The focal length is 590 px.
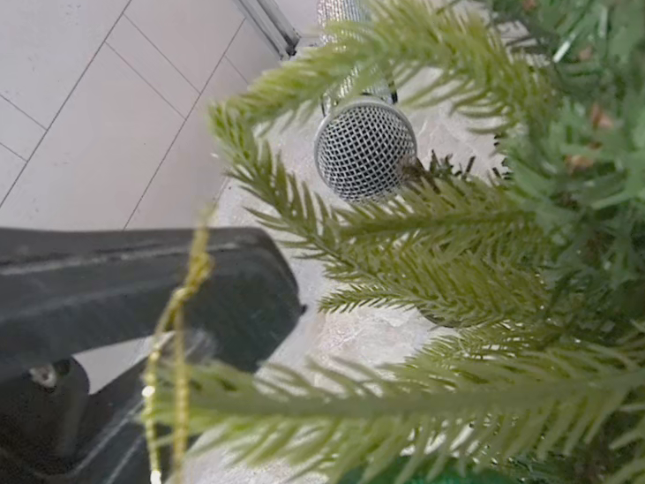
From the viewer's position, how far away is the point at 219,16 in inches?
30.62

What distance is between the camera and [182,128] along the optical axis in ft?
2.532

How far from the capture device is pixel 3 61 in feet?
2.091

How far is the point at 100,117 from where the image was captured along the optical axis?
0.706 metres
